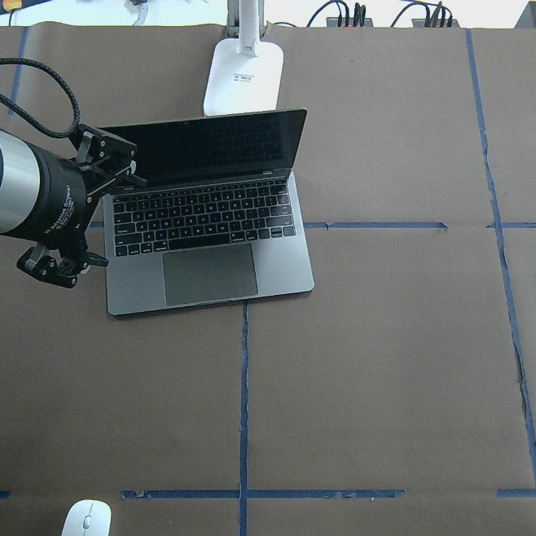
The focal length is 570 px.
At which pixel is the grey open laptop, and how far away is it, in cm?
(196, 210), 89.5 cm
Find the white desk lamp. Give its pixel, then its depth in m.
(244, 73), 0.970 m
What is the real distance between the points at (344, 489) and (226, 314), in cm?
29.5
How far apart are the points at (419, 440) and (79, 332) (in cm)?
50.7
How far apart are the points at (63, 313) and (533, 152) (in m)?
0.799
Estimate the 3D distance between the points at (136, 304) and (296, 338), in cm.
24.1
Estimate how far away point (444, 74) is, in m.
1.007
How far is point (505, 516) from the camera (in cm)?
75.1
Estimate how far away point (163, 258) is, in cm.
86.6
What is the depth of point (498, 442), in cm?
78.5
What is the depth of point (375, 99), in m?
0.982
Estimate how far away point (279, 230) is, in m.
0.890
